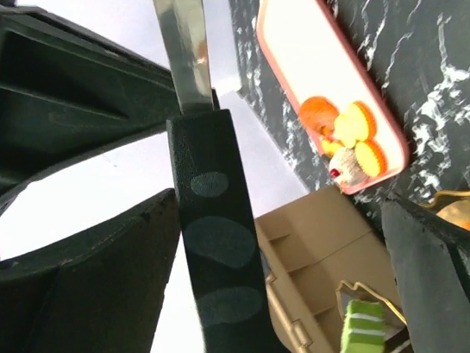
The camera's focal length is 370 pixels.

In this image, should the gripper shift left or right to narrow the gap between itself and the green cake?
right
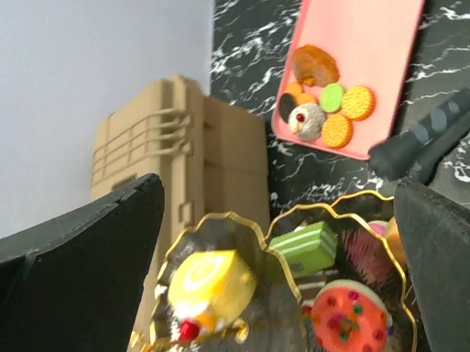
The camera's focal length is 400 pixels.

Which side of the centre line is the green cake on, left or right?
right
